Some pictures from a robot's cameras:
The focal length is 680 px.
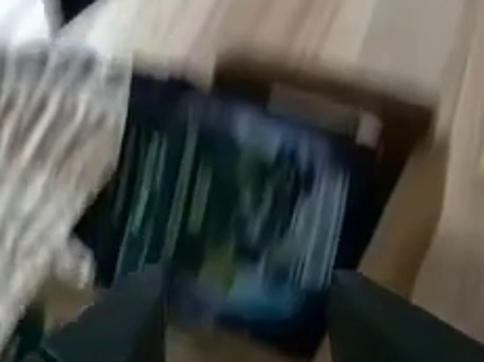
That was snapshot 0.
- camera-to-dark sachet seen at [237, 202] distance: 19.1 centimetres
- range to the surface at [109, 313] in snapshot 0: 8.4 centimetres
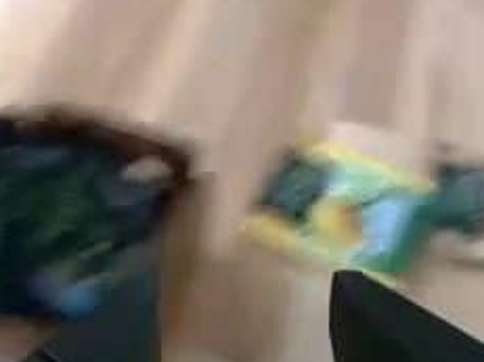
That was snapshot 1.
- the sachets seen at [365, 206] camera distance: 32.8 centimetres
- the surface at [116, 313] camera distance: 8.4 centimetres
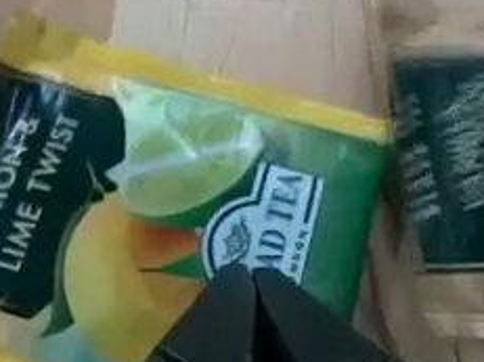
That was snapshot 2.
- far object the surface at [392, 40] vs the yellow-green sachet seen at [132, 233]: the surface at [392, 40]
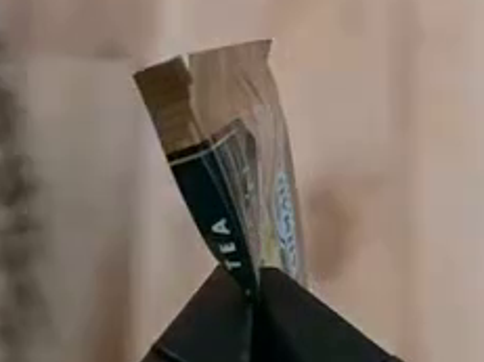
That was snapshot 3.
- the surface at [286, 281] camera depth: 9.9 centimetres
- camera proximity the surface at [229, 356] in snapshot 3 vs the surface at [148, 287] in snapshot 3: the surface at [229, 356] in snapshot 3
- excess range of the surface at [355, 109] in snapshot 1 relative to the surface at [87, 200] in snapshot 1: 12.2 centimetres
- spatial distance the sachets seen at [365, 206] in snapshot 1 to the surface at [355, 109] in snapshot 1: 6.5 centimetres
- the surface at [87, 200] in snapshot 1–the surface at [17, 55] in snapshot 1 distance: 16.7 centimetres
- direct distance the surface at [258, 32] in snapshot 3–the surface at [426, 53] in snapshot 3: 6.3 centimetres
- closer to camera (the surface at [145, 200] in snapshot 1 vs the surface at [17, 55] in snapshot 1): the surface at [145, 200] in snapshot 1
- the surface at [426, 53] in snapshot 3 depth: 25.8 centimetres
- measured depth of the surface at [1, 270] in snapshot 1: 22.9 centimetres
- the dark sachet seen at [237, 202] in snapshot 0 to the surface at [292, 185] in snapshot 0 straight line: 1.7 centimetres
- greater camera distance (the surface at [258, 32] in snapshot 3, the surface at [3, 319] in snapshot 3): the surface at [258, 32] in snapshot 3
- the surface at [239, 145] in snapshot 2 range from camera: 12.2 centimetres
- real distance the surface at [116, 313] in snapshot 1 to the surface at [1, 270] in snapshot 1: 16.0 centimetres
